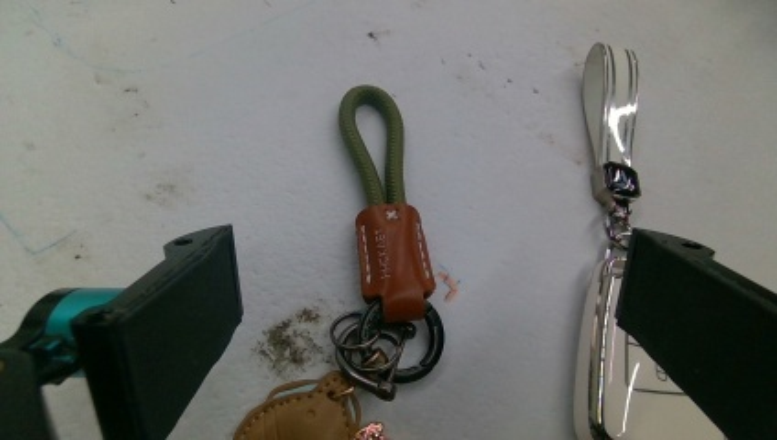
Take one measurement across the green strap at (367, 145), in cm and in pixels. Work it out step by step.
True size ≈ 2.3 cm
Edges: (345, 146), (402, 144)
Apparent size = √((402 − 345)² + (146 − 144)²) = 57 px
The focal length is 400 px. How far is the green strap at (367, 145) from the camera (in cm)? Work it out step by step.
Distance = focal length × true size / apparent size = 400 × 2.3 / 57 = 16.1 cm
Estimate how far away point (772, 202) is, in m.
0.187
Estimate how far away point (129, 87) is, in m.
0.165
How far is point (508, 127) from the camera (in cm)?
18.6
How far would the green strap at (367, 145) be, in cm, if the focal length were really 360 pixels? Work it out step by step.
Distance = focal length × true size / apparent size = 360 × 2.3 / 57 = 14.5 cm
